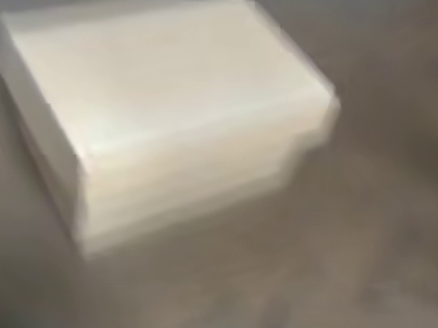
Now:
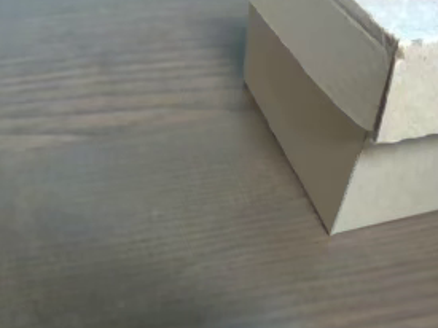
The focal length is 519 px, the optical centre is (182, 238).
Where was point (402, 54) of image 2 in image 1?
[85, 163]
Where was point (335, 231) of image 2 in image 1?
[83, 244]
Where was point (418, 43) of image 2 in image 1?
[93, 156]
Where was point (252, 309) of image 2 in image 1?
[28, 309]
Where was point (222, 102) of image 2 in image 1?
out of view
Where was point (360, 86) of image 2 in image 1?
[71, 171]
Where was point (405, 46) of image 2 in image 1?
[85, 159]
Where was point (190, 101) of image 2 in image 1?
out of view
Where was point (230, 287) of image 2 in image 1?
[11, 296]
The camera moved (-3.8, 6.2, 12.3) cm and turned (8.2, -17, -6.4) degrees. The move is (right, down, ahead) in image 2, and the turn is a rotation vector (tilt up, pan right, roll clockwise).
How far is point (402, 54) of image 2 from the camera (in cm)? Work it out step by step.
Same point in image 1: (85, 163)
Lens distortion: small
With the camera's turn undone = (85, 163) rotated by (-8.2, 17, 6.4) degrees = (245, 237)
Parallax in y = 237 - 54 = 183 px
Pixels from centre = 237 - 238 = -1 px
Depth = (focal length * move down - pixels from centre * move ahead) / parallax = (519 * 6.2 - (-1) * 12.3) / 183 = (3217.8 - (-12.3)) / 183 = 3230.1 / 183 = 17.7 cm
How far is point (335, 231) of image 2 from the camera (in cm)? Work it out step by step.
Same point in image 1: (83, 244)
Lens distortion: small
With the camera's turn undone = (83, 244) rotated by (-8.2, 17, 6.4) degrees = (234, 316)
Parallax in x = 234 - 335 = -101 px
Pixels from centre = 234 - 182 = 52 px
Depth = (focal length * move right - pixels from centre * move ahead) / parallax = (519 * (-3.8) - 52 * 12.3) / (-101) = (-1972.2 - 639.6) / (-101) = -2611.8 / (-101) = 25.9 cm
